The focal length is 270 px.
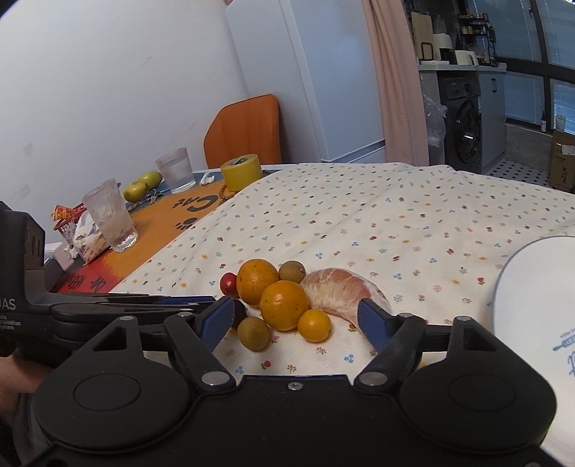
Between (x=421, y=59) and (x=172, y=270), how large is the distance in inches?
63.17

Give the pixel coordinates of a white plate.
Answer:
(532, 287)

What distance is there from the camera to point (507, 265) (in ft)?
0.50

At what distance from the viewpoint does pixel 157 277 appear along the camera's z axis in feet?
1.04

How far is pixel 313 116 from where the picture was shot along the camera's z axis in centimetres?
90.4

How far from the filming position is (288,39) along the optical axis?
77.1 cm

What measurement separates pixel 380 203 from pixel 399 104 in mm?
918

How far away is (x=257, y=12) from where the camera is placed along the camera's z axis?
0.79 m

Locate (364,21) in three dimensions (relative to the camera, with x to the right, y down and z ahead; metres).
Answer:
(0.283, -0.893, 0.809)

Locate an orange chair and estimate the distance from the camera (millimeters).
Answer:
(244, 129), 1102 millimeters

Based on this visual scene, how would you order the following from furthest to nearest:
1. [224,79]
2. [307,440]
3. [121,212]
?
[224,79] → [121,212] → [307,440]

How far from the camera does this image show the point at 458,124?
4.289ft

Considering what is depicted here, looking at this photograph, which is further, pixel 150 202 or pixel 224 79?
pixel 224 79

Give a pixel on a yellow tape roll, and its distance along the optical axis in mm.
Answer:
(241, 172), 496 mm

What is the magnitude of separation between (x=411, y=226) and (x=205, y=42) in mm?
1321

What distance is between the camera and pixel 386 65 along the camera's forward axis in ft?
2.97

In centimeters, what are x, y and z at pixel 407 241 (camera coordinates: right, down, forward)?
(11.7, 0.4, 26.6)

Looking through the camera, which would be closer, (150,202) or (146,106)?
(150,202)

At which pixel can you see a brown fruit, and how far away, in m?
[253,333], 0.195 m

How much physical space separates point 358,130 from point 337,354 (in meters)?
0.99

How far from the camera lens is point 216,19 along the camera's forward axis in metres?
0.97

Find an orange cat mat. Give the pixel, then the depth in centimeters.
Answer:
[187,212], 49.5 centimeters
